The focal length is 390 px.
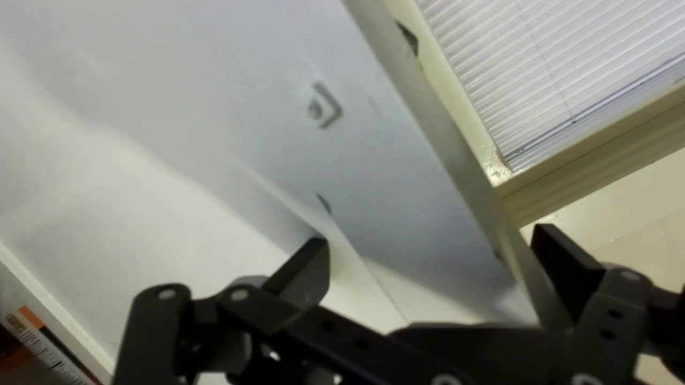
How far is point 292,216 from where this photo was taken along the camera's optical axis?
0.491ft

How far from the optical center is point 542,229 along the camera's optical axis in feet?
0.49

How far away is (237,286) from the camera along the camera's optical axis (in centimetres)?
11.6

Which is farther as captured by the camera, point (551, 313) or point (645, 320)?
point (551, 313)

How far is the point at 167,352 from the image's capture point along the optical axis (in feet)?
0.28

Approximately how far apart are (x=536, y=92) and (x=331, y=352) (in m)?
0.64

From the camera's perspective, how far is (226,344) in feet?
0.37

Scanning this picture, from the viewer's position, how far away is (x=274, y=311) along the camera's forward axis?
0.10 m

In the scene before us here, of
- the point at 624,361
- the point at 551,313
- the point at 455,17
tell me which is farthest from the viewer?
the point at 455,17

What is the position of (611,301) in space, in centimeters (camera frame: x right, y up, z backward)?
(6.4, -2.6, -9.5)

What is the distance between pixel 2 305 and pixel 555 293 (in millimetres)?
502

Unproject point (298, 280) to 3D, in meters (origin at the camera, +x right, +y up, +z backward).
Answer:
(-0.013, -0.025, -0.113)

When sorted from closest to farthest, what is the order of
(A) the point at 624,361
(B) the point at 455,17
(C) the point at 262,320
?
(A) the point at 624,361
(C) the point at 262,320
(B) the point at 455,17

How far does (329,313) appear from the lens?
91 mm

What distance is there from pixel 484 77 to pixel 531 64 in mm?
71

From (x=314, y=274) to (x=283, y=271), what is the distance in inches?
0.62

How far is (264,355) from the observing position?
11.3cm

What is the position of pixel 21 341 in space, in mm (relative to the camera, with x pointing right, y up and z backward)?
(-351, -160, -425)

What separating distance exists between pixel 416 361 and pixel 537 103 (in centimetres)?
65.0

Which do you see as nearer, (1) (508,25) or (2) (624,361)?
(2) (624,361)

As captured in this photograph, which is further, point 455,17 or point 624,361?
point 455,17

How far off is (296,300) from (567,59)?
64.2cm

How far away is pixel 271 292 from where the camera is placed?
113 mm
